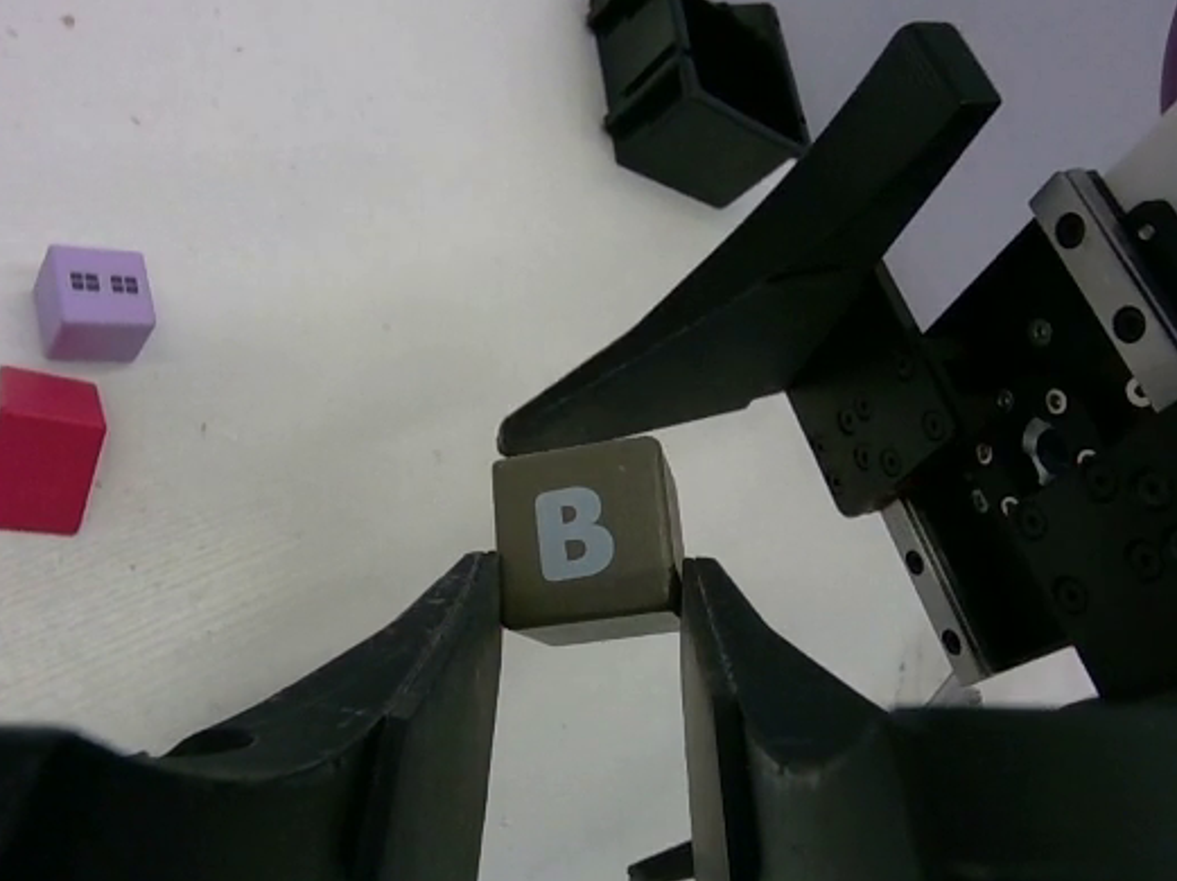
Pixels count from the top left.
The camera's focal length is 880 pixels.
Question: Do you think the purple cube seen at 91,292 is too wide for the gripper fingers if they open to 8 cm? (yes/no)
Answer: No

Question: Please say which way the red block seen at 46,421 must be moved horizontally for it to be centred in this photo.
Answer: right

Question: which way should the purple cube seen at 91,292 move sideways to be horizontally centered in the image? one word please.
Answer: right

